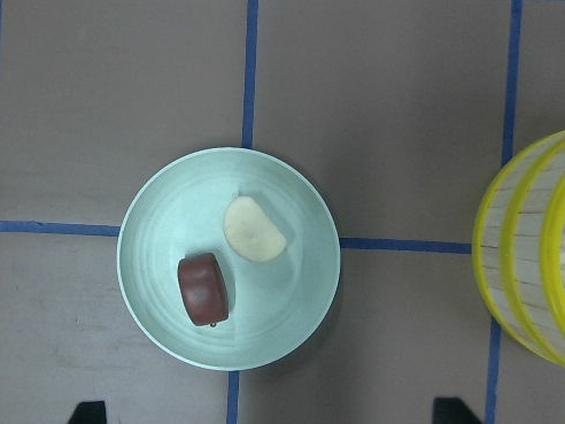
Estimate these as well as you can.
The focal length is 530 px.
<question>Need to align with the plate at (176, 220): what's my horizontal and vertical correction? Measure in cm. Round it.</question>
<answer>6 cm left, then 2 cm up</answer>
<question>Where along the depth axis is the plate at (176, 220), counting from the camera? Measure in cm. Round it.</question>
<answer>50 cm</answer>
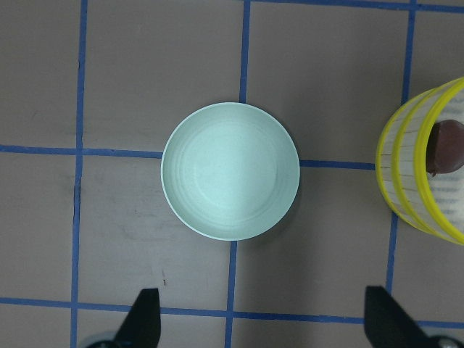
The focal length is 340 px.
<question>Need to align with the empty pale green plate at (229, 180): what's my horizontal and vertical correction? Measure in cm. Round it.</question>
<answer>2 cm left, then 1 cm up</answer>
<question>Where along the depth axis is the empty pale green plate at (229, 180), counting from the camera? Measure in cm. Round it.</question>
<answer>51 cm</answer>
